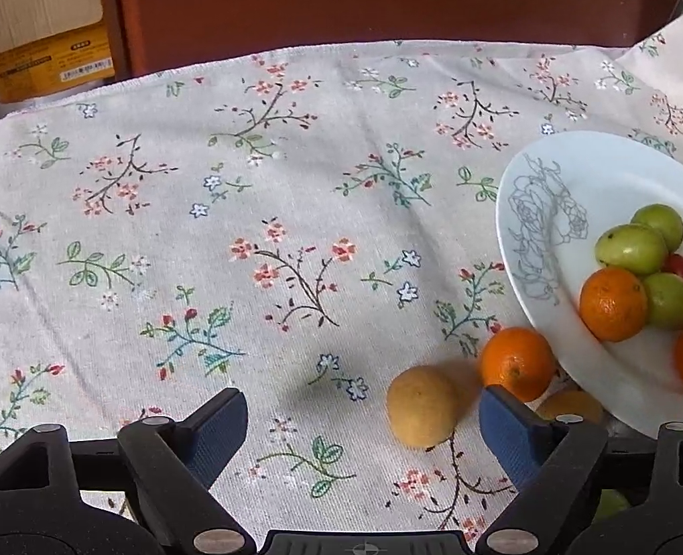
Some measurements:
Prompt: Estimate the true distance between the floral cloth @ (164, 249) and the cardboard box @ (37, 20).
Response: 27.5 cm

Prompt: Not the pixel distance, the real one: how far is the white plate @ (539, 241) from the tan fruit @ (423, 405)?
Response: 10.9 cm

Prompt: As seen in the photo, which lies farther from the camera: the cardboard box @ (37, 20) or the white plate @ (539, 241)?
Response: the cardboard box

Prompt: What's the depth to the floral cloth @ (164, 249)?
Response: 21.9 cm

